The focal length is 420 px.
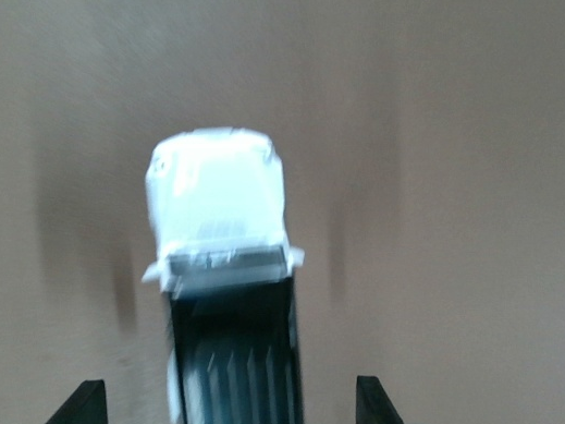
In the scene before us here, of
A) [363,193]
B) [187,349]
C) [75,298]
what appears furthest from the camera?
[363,193]

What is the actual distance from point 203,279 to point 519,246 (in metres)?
0.169

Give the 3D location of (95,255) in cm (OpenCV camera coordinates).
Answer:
(-7.8, 1.8, 17.1)

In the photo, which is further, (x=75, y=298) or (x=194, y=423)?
(x=75, y=298)

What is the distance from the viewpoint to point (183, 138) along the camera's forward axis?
0.576ft

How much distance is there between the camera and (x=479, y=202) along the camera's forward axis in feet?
0.682

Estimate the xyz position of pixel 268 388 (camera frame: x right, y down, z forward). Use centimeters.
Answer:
(-0.4, 5.4, 12.6)

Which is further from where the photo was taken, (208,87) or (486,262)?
(486,262)

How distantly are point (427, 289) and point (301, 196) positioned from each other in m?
0.077

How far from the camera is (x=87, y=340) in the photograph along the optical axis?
0.173 metres

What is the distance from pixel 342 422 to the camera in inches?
7.90

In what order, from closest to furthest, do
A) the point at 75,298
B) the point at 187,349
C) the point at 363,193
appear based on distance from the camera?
1. the point at 187,349
2. the point at 75,298
3. the point at 363,193

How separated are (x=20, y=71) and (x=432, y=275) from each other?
0.199m

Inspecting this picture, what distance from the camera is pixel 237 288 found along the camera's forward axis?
12.4 centimetres

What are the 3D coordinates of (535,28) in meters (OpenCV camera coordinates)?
(0.119, -0.086, 0.208)

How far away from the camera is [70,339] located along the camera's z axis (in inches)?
6.73

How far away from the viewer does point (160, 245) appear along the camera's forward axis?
124mm

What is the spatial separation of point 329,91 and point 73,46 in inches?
4.19

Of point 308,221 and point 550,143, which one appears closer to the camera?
point 308,221

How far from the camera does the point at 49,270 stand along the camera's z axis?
0.549 ft

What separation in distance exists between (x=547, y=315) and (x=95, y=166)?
23.0 centimetres

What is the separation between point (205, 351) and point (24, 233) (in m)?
0.097

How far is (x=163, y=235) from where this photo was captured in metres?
0.123
